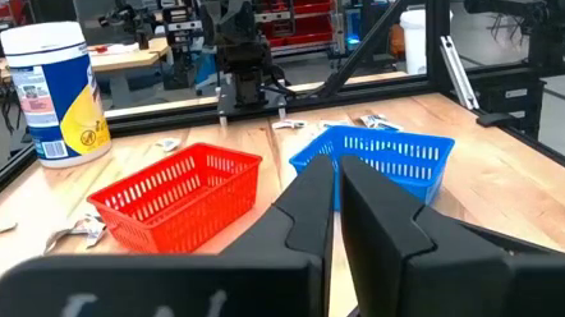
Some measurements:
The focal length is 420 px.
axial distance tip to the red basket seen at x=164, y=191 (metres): 0.316
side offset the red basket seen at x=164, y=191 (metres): 0.168 to the left
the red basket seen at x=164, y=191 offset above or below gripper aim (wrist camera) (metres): 0.202 down
